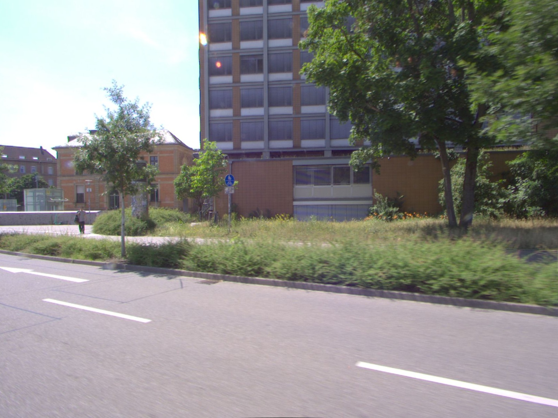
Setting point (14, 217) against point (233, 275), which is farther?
point (14, 217)

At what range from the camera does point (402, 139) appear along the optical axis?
12.5 meters

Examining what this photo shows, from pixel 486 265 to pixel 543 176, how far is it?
66.2ft

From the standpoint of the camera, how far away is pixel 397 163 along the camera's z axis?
24.5 meters

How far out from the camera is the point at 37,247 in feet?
43.6

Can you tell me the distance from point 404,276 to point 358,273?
84 cm

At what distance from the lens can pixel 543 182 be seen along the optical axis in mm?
20949

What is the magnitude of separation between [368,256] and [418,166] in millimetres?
19361

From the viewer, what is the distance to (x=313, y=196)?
2579 centimetres

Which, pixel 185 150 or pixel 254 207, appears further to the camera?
pixel 185 150

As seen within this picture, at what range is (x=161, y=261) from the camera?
9.76 m

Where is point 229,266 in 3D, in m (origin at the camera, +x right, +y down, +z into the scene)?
(-1.19, 1.35, 8.29)

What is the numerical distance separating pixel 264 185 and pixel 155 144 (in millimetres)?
15035

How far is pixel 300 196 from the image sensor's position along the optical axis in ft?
85.2

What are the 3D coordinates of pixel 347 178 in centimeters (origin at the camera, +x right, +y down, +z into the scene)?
(566, -238, 2820)

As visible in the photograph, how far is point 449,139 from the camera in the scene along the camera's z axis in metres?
12.3

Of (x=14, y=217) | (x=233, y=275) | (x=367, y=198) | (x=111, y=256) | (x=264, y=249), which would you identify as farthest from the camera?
(x=14, y=217)

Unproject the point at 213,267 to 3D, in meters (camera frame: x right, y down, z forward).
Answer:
(-1.69, 1.45, 8.77)

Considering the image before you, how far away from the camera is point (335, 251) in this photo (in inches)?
292

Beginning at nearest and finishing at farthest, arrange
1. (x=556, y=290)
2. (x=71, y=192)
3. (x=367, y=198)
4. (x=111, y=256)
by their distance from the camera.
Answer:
(x=556, y=290) → (x=111, y=256) → (x=367, y=198) → (x=71, y=192)

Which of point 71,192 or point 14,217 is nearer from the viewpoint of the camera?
point 14,217

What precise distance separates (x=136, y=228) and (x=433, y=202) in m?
19.6

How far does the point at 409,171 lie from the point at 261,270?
1927 centimetres
